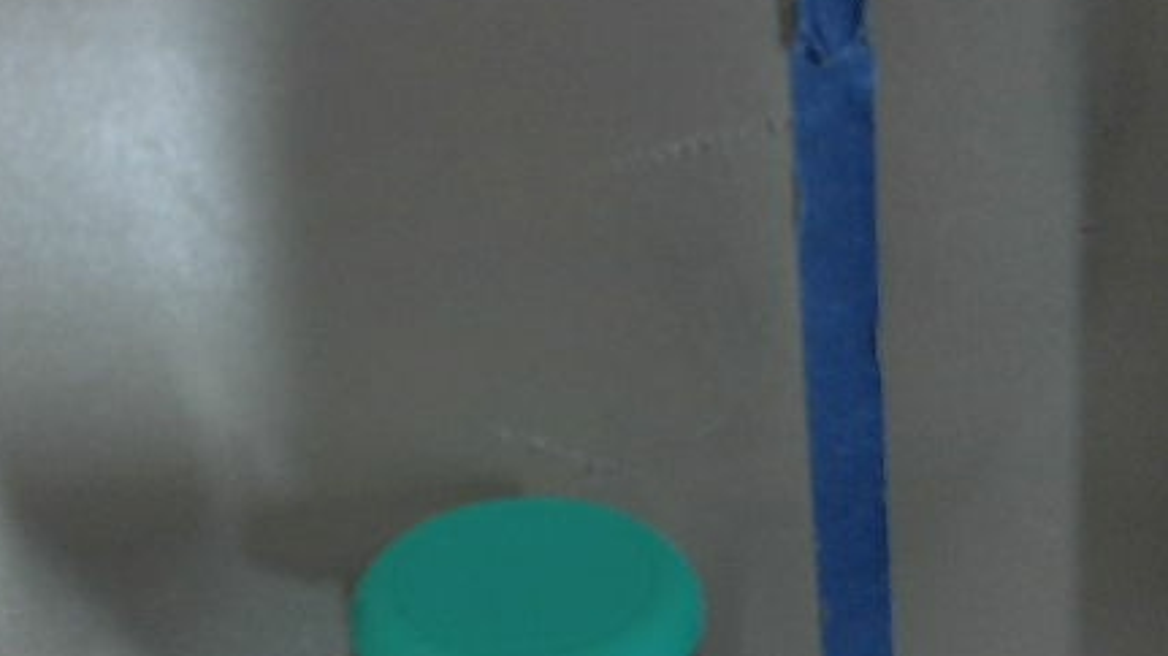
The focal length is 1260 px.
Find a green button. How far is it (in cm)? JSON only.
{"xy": [521, 613], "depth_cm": 13.8}
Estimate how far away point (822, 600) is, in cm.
16.7
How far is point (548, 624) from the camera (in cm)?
13.6
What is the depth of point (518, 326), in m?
0.152
